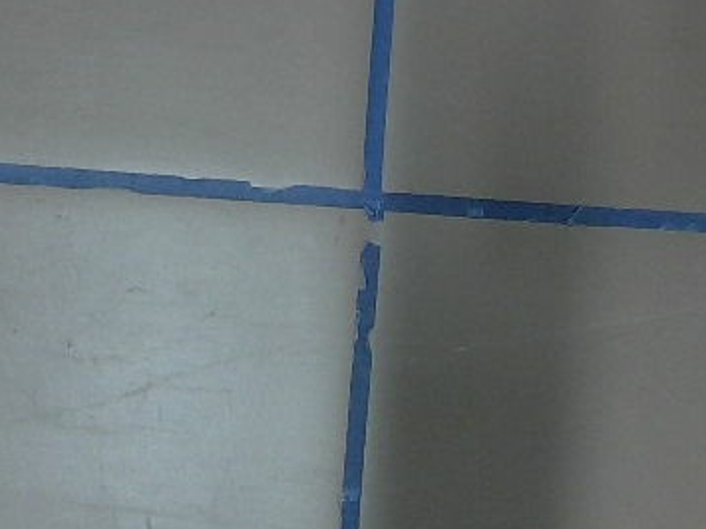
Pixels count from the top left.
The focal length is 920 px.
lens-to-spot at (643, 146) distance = 0.47 metres
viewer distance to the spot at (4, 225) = 0.47 metres
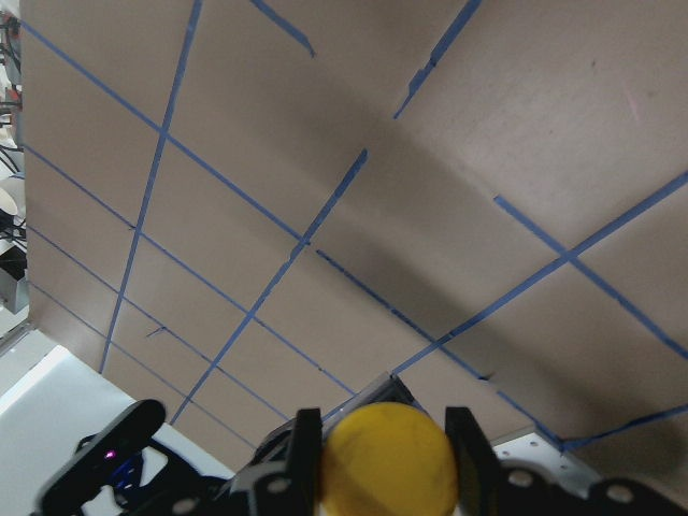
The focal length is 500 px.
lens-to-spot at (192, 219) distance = 0.77 metres
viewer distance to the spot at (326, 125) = 0.56 metres
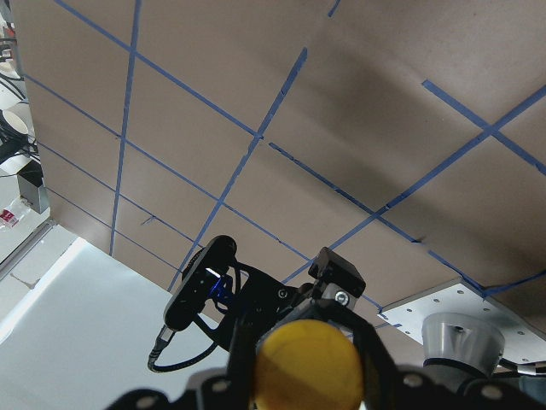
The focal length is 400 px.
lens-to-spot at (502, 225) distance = 0.57 metres
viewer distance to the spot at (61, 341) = 1.88 metres
